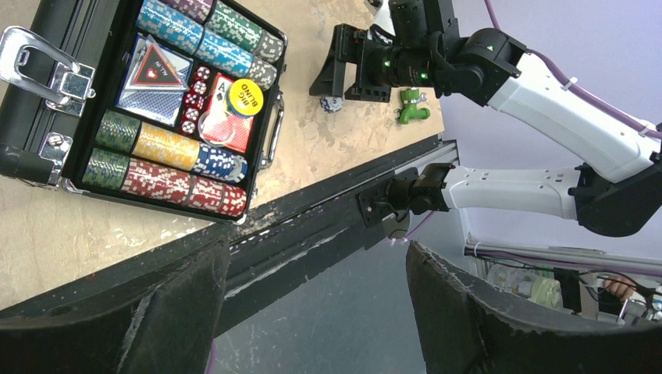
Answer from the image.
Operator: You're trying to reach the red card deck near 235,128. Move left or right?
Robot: Left!
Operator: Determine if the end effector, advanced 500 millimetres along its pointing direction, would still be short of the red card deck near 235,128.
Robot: No
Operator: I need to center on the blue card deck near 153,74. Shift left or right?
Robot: Hmm, left.
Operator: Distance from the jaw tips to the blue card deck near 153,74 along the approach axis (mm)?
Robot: About 275 millimetres.
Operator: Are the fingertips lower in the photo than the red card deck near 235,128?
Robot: Yes.
